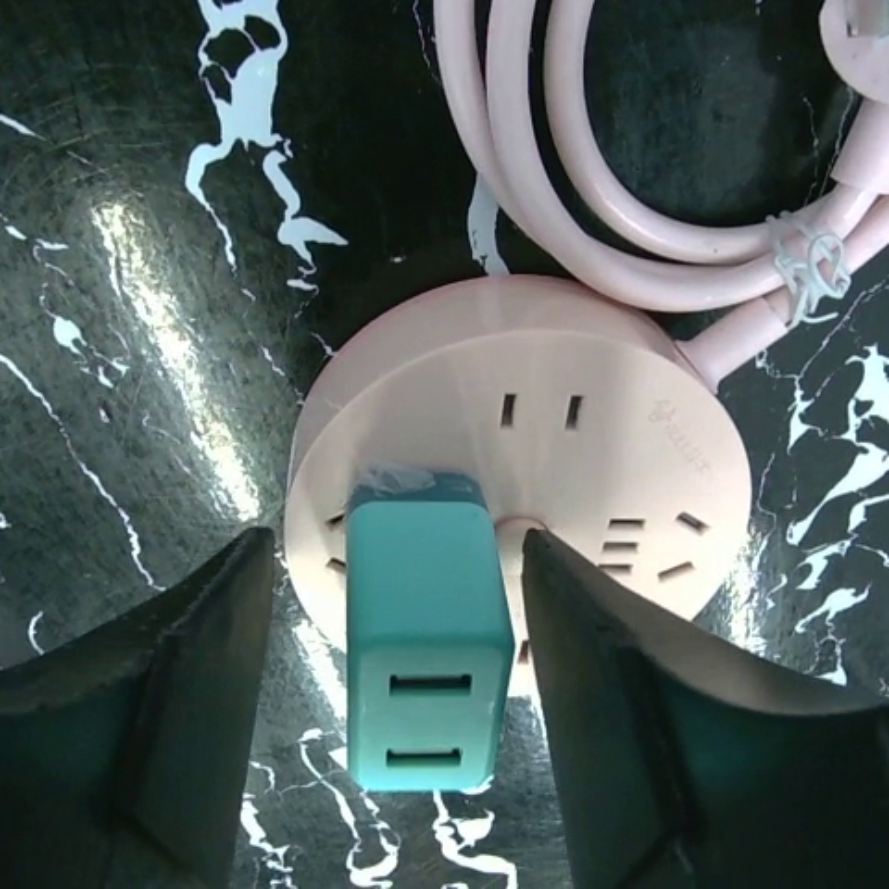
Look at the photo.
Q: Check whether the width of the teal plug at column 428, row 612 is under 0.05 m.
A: Yes.
